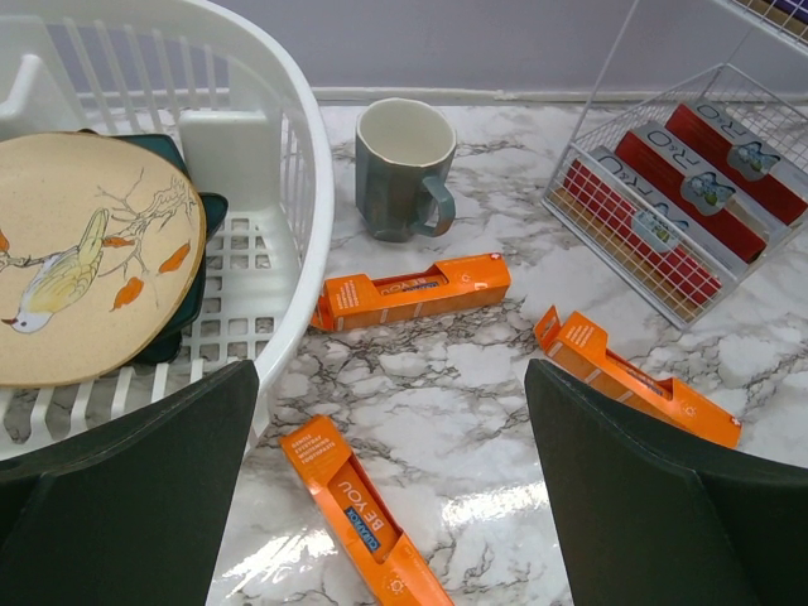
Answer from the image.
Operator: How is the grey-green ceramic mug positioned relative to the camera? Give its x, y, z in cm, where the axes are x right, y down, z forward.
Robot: (-0.1, -14.9, 43.1)
